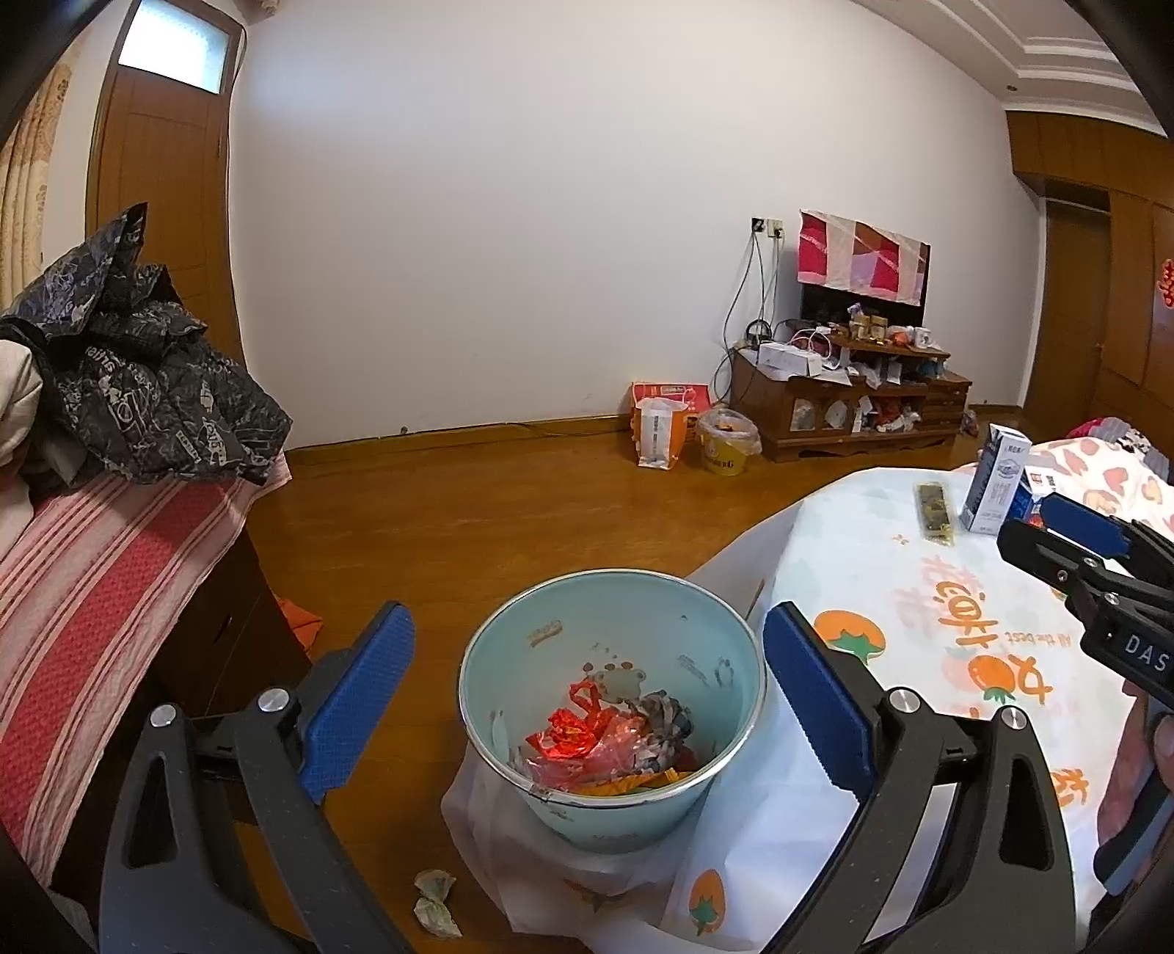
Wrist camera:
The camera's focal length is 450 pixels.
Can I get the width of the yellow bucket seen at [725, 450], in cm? 25.2 cm.
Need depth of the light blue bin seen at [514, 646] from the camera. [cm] 37.6 cm.
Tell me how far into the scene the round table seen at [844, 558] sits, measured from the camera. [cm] 38.2 cm.
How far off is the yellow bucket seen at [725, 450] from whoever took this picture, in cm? 172.3 cm.
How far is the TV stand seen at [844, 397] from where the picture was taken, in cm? 181.6 cm.
